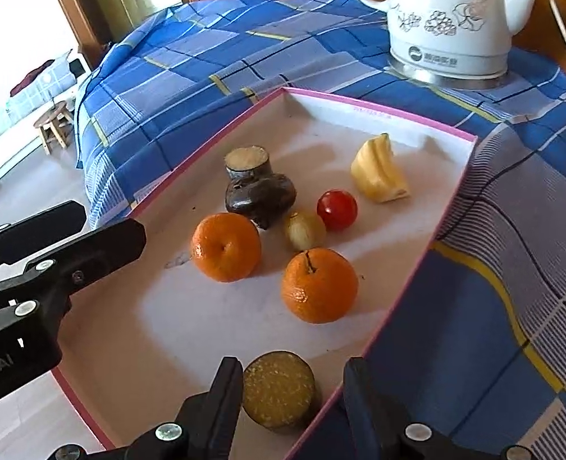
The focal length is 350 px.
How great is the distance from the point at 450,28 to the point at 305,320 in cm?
32.0

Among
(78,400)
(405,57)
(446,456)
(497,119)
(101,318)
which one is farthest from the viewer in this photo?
(405,57)

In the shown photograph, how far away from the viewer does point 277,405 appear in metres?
0.14

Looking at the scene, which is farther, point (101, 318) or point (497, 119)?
point (497, 119)

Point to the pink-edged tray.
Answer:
(418, 250)

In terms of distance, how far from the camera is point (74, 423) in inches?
27.77

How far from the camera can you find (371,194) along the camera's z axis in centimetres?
23.0

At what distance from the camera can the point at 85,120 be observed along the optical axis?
519 millimetres

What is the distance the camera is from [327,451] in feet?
0.46

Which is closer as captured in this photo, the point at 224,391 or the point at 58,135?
the point at 224,391

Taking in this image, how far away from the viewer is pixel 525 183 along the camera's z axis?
0.22 m

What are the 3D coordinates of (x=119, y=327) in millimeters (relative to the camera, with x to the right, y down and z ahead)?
(-113, 64, 211)

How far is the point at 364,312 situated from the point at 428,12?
0.31 meters

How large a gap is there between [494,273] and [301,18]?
0.61 m

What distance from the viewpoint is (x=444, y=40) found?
0.29m

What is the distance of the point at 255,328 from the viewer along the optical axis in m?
0.19

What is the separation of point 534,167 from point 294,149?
20.9cm

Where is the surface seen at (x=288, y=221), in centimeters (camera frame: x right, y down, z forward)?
(0.4, -0.5, 20.8)
